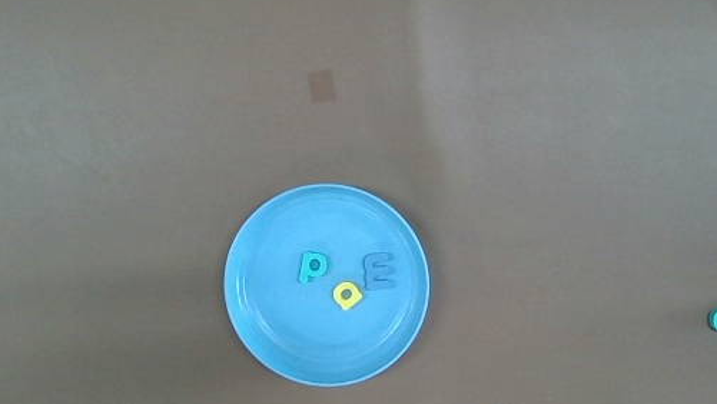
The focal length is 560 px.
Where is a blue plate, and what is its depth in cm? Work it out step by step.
Position in the image: (325, 265)
Endpoints: (225, 285), (428, 285)
Size in pixels = 428 − 225 = 203 px
Physical size ≈ 19.7 cm
Depth = focal length × physical size / size in pixels = 560 × 19.7 / 203 = 54.3 cm
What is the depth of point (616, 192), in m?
0.547
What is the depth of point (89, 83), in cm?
54.8
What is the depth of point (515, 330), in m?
0.558
